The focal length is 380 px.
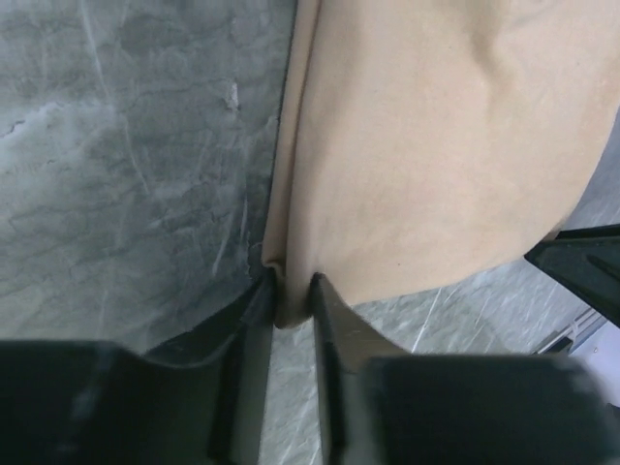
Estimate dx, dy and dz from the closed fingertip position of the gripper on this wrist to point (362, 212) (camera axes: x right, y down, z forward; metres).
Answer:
(0.028, -0.027, 0.005)

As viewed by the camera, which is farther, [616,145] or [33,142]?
[616,145]

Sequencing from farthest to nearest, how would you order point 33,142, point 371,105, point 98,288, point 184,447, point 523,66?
point 523,66 → point 371,105 → point 98,288 → point 33,142 → point 184,447

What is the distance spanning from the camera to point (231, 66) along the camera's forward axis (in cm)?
10.9

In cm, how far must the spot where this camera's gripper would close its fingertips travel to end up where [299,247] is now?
1.7

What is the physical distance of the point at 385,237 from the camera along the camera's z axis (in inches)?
6.53

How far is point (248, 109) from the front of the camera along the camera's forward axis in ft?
0.387

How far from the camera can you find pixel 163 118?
10.5 centimetres

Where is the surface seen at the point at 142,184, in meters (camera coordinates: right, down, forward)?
(-0.048, -0.015, 0.109)

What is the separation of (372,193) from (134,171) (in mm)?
88

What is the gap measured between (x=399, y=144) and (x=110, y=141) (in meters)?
0.104

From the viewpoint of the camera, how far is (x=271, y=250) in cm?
14.3

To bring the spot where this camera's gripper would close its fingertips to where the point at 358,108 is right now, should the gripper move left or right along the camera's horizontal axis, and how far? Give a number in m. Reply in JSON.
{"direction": "right", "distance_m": 0.023}

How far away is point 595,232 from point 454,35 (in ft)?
0.662

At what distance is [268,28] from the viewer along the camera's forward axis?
111mm

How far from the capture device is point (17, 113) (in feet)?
0.283

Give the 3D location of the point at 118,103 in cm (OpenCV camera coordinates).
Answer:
(-4.9, -3.4, 9.7)

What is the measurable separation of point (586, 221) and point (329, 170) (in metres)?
0.334

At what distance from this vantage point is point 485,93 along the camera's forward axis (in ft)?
0.549

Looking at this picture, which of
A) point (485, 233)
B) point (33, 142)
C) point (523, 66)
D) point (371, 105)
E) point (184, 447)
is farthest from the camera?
point (485, 233)

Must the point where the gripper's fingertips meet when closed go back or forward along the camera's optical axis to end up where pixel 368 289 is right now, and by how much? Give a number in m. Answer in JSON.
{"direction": "forward", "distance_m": 0.025}

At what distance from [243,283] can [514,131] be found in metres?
0.155

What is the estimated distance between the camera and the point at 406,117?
0.148 metres

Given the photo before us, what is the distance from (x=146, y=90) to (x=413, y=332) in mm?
208

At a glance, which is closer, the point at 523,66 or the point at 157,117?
the point at 157,117

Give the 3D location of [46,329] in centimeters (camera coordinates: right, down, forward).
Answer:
(-7.7, 2.8, 11.0)

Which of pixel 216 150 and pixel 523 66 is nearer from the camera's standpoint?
pixel 216 150
